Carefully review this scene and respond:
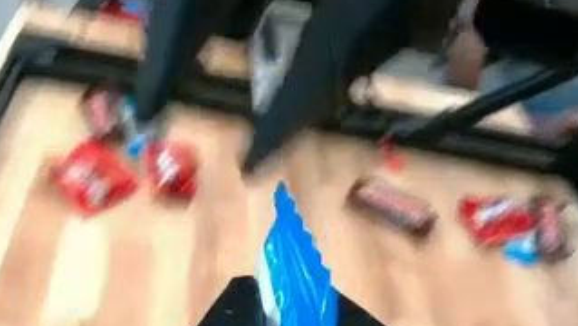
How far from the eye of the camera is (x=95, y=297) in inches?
18.52

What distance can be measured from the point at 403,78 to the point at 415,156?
195mm

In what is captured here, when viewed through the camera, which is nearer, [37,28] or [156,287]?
[156,287]

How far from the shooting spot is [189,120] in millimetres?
699

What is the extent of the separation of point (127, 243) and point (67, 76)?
261 millimetres

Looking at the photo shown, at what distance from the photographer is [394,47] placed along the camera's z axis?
177 millimetres

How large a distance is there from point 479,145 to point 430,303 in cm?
30.8

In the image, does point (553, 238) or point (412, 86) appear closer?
point (553, 238)

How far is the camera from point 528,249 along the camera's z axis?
68.5cm

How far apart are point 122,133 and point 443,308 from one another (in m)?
0.379

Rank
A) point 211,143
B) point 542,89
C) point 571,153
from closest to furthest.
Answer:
1. point 211,143
2. point 542,89
3. point 571,153

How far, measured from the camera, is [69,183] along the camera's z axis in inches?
21.59

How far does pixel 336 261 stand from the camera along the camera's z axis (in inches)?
23.29

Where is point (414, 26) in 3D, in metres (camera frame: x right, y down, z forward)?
(0.035, -0.038, 0.173)

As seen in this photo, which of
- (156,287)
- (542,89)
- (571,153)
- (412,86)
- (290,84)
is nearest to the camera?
(290,84)

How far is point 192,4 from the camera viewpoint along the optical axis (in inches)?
6.57

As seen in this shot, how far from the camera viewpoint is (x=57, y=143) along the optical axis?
1.964ft

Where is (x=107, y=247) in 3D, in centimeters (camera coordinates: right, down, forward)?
(-16.5, 7.6, 51.6)

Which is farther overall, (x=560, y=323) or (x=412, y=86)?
(x=412, y=86)

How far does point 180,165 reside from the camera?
60.0cm

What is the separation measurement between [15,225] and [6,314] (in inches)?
3.83

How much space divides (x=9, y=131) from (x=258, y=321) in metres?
0.587

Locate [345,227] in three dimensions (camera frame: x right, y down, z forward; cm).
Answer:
(5.8, 7.0, 63.5)
